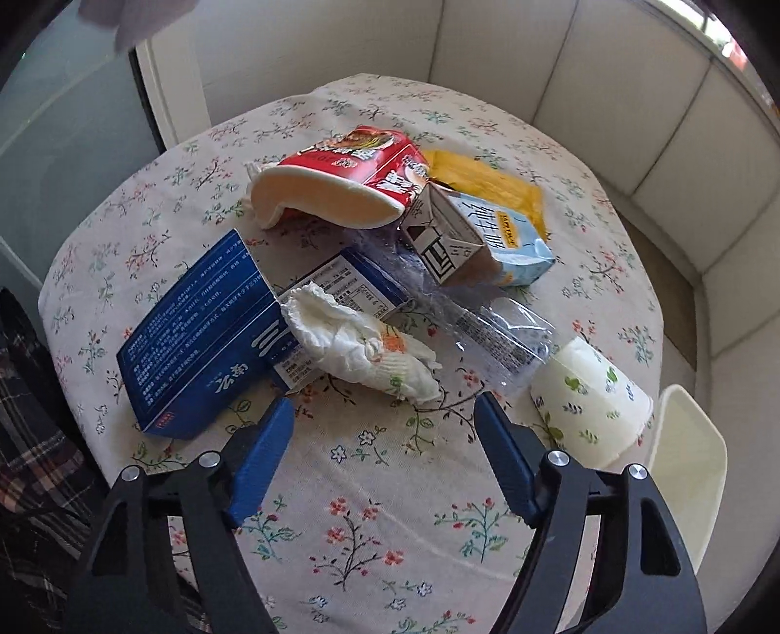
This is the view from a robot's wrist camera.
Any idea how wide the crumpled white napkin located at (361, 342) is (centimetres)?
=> 3.4 centimetres.
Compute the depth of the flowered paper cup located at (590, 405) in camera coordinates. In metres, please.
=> 0.147 metres.
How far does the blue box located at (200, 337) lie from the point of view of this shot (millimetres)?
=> 125 millimetres.
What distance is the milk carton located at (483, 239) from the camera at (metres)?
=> 0.130 metres.
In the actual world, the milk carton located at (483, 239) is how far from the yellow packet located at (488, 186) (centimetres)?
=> 14.4 centimetres.
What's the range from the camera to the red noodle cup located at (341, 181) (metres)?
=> 0.132 metres.
